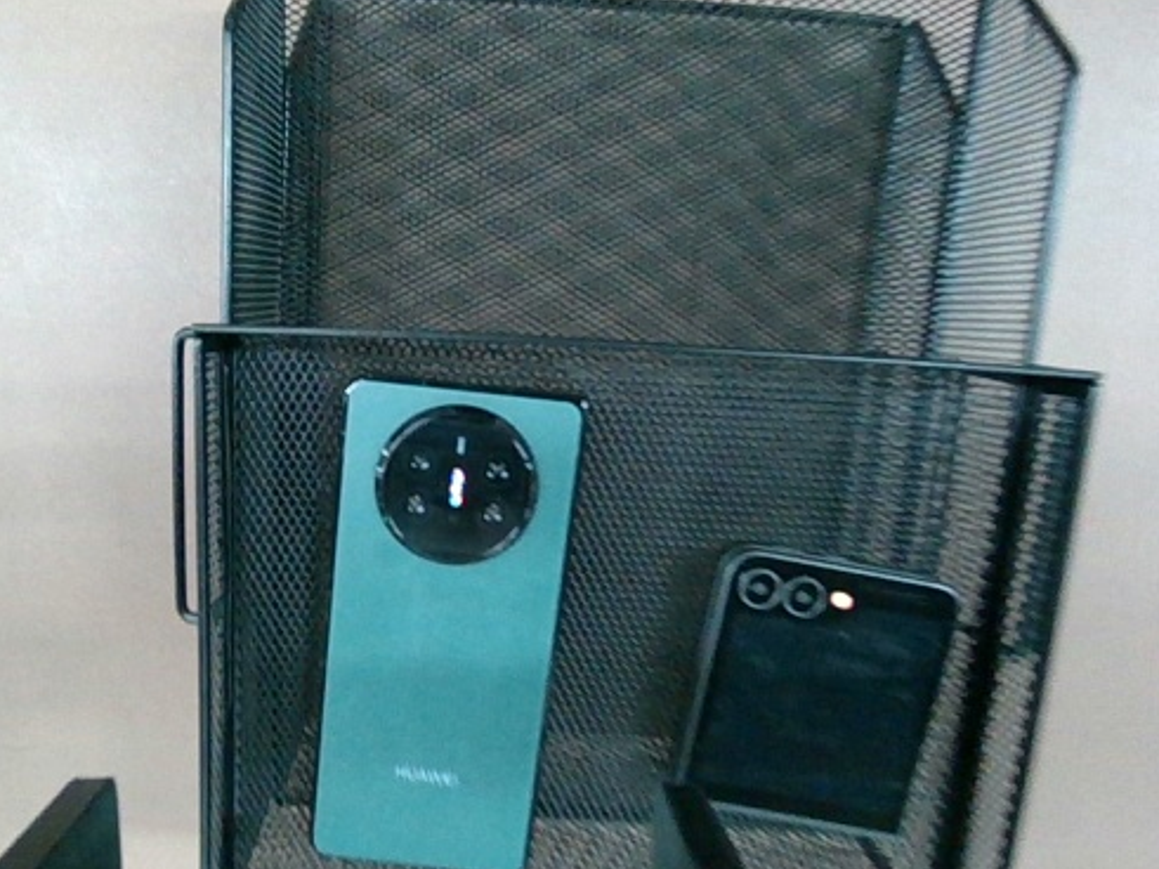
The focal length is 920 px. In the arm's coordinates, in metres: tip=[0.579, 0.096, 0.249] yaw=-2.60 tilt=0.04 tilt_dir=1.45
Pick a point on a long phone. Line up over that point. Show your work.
Long phone: at (449, 626)
Spot straight below the gripper: (423, 621)
Error right in the image ≈ 0.008 m
Error up in the image ≈ -0.002 m
Image right, in the arm's axes = (cos(yaw), sin(yaw)) = (cos(-2.60), sin(-2.60)) = (-0.857, -0.516)
Image up, in the arm's axes = (-sin(yaw), cos(yaw)) = (0.516, -0.857)
Move = error right × image right + error up × image up = 0.008 × (-0.857, -0.516) + (-0.002) × (0.516, -0.857) = (-0.008, -0.002) m
Goal = tip + move = (0.579, 0.096) + (-0.008, -0.002) = (0.571, 0.094) m
Length of the move = √((-0.008)² + (-0.002)²) = 0.008 m
Lined up already (within 0.02 m)? 0.008 < 0.02, so yes
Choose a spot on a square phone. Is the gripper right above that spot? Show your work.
Square phone: at (817, 688)
Spot straight below the gripper: (423, 621)
Error right in the image ≈ 0.118 m
Error up in the image ≈ -0.023 m
Image right, in the arm's axes = (cos(yaw), sin(yaw)) = (cos(-2.60), sin(-2.60)) = (-0.857, -0.516)
Image up, in the arm's axes = (-sin(yaw), cos(yaw)) = (0.516, -0.857)
Move = error right × image right + error up × image up = 0.118 × (-0.857, -0.516) + (-0.023) × (0.516, -0.857) = (-0.113, -0.041) m
Goal = tip + move = (0.579, 0.096) + (-0.113, -0.041) = (0.466, 0.055) m
Length of the move = √((-0.113)² + (-0.041)²) = 0.120 m
Lined up (within 0.02 m)? 0.120 ≥ 0.02, so no
